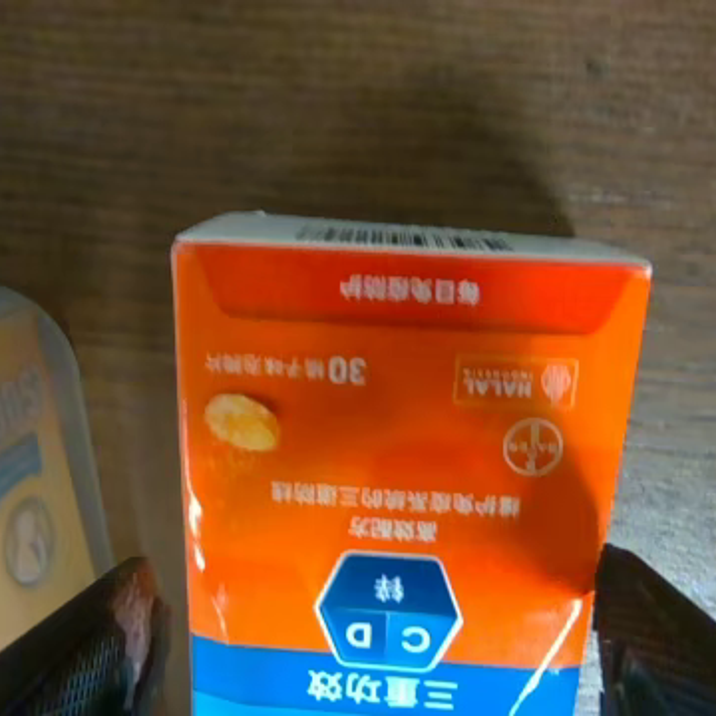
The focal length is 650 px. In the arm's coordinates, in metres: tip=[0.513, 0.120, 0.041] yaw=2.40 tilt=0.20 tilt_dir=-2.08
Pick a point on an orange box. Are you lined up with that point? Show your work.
Orange box: pixel (406, 498)
Going straight down, the gripper lands at: (351, 567)
Error right in the picture ~ 0.008 m
Error up in the picture ~ 0.013 m
Picture right, in the arm's axes = (cos(yaw), sin(yaw)) = (cos(2.40), sin(2.40)) = (-0.737, 0.675)
Picture up, in the arm's axes = (-sin(yaw), cos(yaw)) = (-0.675, -0.737)
Move = error right * picture right + error up * picture up = 0.008 * (-0.737, 0.675) + 0.013 * (-0.675, -0.737) = (-0.015, -0.004) m
Goal = tip + move = (0.513, 0.120) + (-0.015, -0.004) = (0.498, 0.116) m
Distance to move = sqrt((-0.015)**2 + (-0.004)**2) = 0.016 m
Lined up (within 0.02 m)? 0.016 < 0.02, so yes
